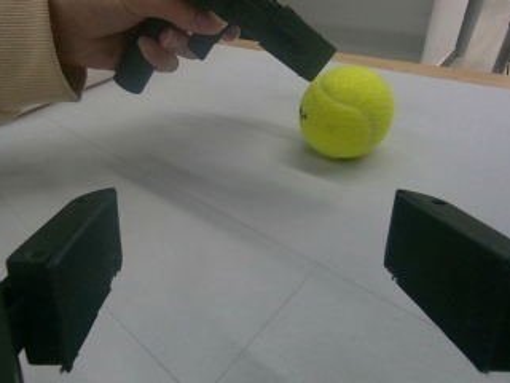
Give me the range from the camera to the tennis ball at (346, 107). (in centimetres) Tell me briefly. Close to 22.7 centimeters.
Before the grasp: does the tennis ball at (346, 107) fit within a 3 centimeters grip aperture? No.
